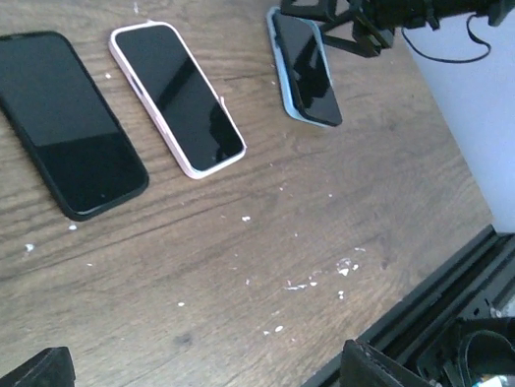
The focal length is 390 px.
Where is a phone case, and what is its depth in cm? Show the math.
Location: (136, 84)
Endpoints: (136, 25), (223, 168)
Size in pixels = √((223 − 136)² + (168 − 25)²) = 167 px
Actual size ≈ 15.5 cm
Distance = focal length × actual size / size in pixels = 390 × 15.5 / 167 = 36.2 cm
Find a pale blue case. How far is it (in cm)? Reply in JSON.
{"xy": [280, 64], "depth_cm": 45.0}
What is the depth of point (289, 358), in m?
0.345
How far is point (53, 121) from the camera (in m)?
0.288
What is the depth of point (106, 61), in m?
0.340
